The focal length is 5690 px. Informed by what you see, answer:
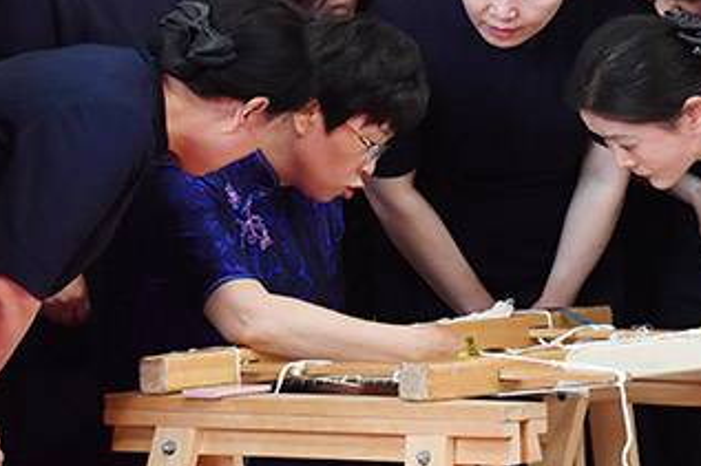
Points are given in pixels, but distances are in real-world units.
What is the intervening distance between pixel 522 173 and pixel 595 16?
238 mm

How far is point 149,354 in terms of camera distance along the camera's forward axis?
681 cm

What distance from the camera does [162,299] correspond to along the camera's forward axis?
6.85 m

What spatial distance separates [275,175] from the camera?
6.95 meters

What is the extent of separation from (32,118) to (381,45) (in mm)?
780

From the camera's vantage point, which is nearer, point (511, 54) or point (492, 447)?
point (492, 447)

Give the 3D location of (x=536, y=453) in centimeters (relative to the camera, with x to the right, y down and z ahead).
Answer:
(20, 24, 612)

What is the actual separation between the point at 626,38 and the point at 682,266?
40.0 inches

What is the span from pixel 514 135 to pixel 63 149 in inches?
62.9

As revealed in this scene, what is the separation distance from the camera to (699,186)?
7316 millimetres

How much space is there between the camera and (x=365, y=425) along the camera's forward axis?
617 cm

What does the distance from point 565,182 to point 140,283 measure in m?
0.85

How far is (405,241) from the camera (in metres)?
7.42

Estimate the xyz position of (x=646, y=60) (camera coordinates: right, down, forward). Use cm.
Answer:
(34, -20, 656)

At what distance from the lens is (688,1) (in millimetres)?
7160

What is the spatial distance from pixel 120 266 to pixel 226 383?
1.57 ft

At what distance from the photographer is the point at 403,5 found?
742 centimetres

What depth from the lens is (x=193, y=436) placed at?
635 centimetres

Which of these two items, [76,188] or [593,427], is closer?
[76,188]

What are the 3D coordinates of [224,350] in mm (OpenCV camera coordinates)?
(-143, 133, 6444)

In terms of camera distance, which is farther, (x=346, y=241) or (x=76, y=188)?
(x=346, y=241)
